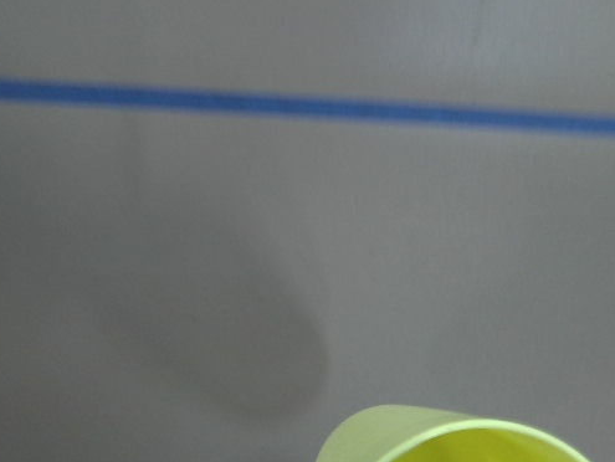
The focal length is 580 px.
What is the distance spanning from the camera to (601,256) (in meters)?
0.321

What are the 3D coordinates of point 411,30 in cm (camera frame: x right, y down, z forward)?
(5.5, -10.7, 31.2)

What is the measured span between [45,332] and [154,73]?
13.8 centimetres

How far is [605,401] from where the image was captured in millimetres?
315

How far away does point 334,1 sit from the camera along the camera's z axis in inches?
12.04

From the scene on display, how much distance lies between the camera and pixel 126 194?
282mm

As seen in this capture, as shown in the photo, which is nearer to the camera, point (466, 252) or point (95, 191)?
point (95, 191)

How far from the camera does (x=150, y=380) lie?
0.279m

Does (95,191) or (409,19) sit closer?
(95,191)

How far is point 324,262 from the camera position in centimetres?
29.6

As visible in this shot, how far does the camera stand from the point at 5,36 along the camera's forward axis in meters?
0.278

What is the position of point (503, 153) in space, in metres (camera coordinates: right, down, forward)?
(0.105, -0.042, 0.316)

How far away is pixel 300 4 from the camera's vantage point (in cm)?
30.3

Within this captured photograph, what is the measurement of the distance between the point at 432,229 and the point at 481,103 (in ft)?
0.240

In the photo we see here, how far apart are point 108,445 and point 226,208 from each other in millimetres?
129

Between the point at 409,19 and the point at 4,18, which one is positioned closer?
the point at 4,18

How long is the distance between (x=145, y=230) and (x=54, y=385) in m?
0.086

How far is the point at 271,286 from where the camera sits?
0.955ft

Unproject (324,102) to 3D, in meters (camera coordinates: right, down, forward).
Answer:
(0.009, -0.067, 0.302)

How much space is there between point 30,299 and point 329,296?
0.147 metres

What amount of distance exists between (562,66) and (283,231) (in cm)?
17.9
